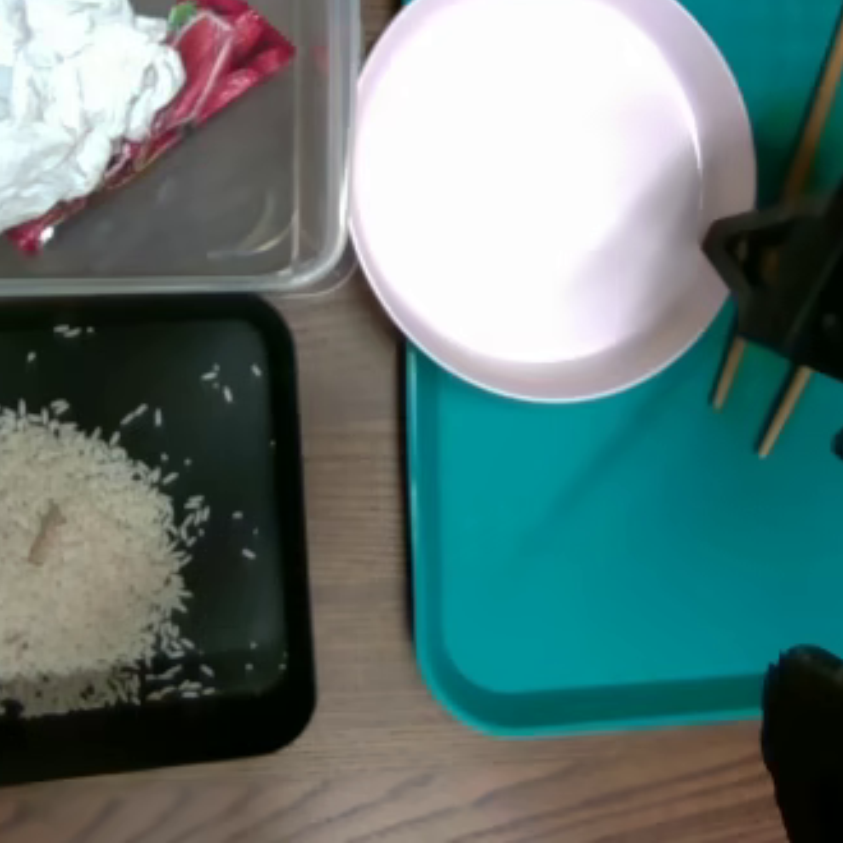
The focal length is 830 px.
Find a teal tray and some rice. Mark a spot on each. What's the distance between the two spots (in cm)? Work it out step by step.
Teal tray: at (634, 558), depth ≈ 38.9 cm
Rice: at (54, 609), depth ≈ 35.4 cm
Difference in the image plane ≈ 25.9 cm
Depth difference = 38.9 - 35.4 = 3.5 cm
Distance = sqrt(difference in the image plane^2 + depth difference^2) = sqrt(25.9^2 + 3.5^2) = 26.1 cm
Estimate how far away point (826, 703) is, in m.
0.084
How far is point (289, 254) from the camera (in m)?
0.362
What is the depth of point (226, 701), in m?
0.367
